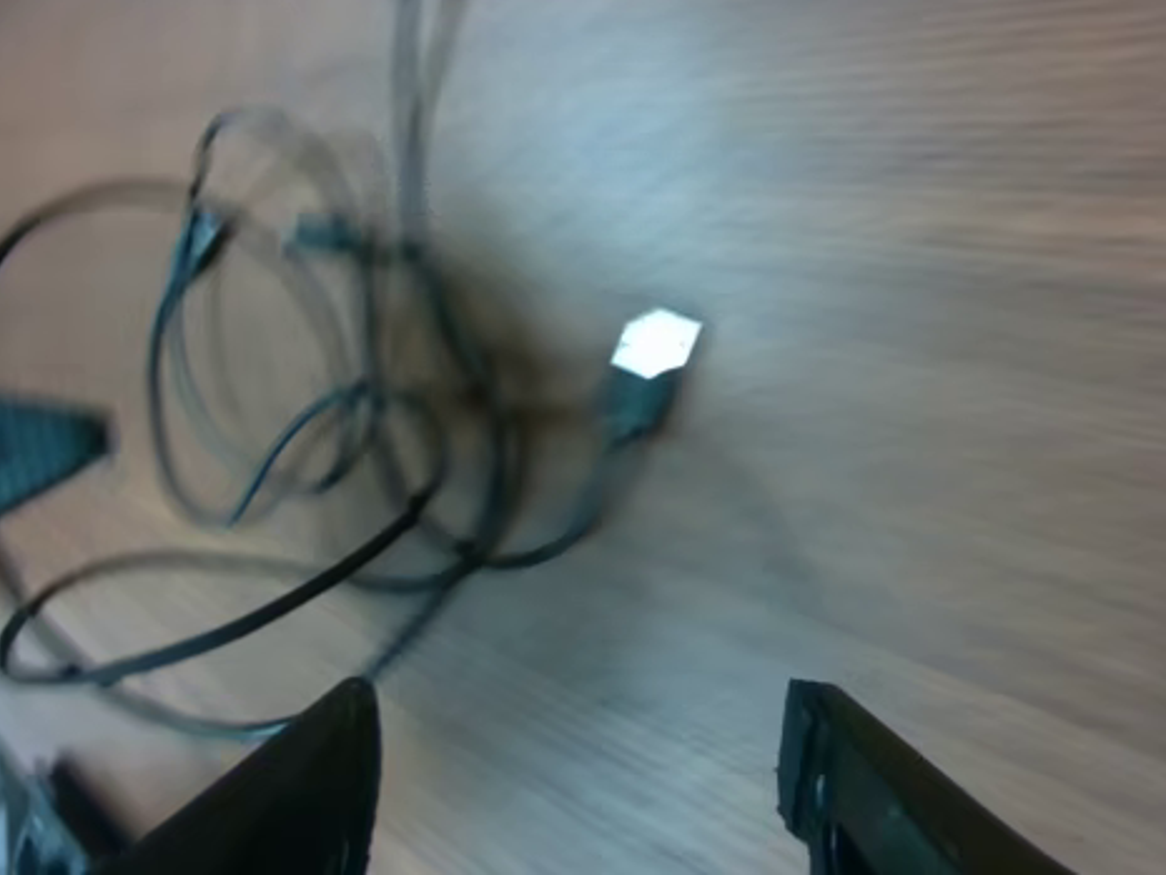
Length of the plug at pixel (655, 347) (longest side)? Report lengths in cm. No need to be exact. 4 centimetres.
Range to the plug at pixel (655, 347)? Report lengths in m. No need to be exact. 0.21 metres.
